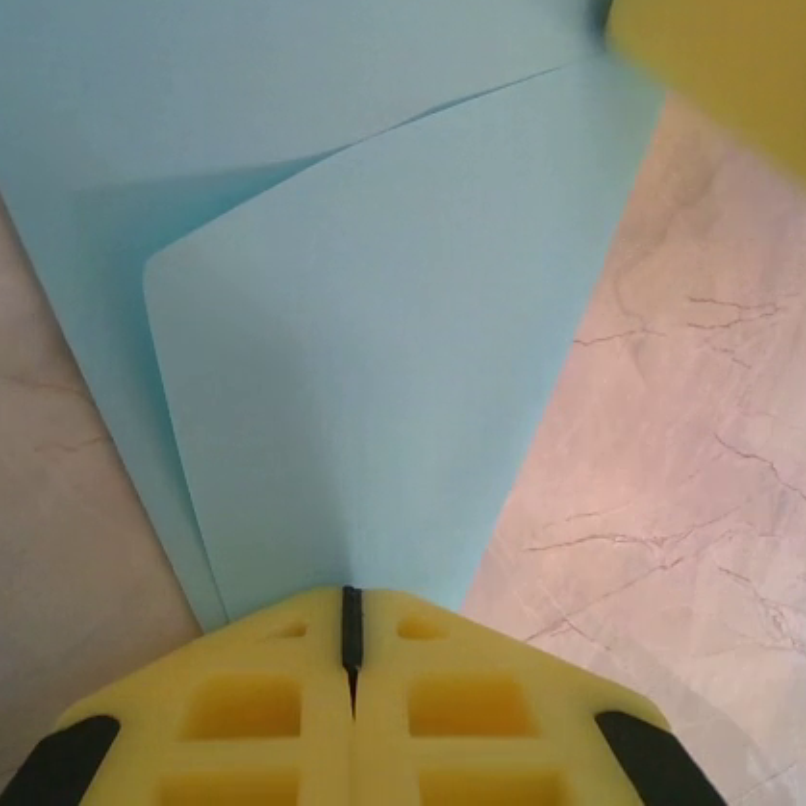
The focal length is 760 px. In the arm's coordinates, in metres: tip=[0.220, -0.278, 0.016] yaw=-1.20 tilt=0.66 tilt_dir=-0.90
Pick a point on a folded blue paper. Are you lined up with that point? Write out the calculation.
Folded blue paper: at (377, 345)
Where the gripper would land if lowered straight down: (339, 621)
Error right in the image ~ 0.005 m
Error up in the image ~ 0.036 m
Image right, in the arm's axes = (cos(yaw), sin(yaw)) = (cos(-1.20), sin(-1.20)) = (0.362, -0.932)
Image up, in the arm's axes = (-sin(yaw), cos(yaw)) = (0.932, 0.362)
Move = error right * image right + error up * image up = 0.005 * (0.362, -0.932) + 0.036 * (0.932, 0.362) = (0.035, 0.008) m
New position = tip + move = (0.220, -0.278) + (0.035, 0.008) = (0.255, -0.270) m
Distance to move = sqrt(0.035**2 + 0.008**2) = 0.036 m
Lined up (within 0.02 m)? 0.036 >= 0.02, so no
